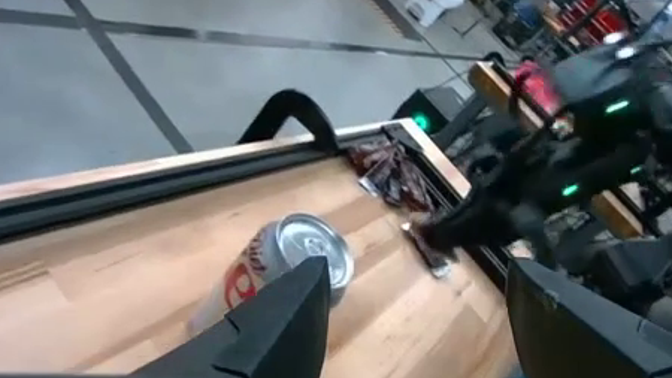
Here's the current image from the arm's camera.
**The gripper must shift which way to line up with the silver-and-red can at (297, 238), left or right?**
Looks like left.

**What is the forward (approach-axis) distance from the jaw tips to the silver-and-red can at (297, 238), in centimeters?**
Something like 16.6cm.

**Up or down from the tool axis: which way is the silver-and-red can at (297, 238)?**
The gripper should go down.

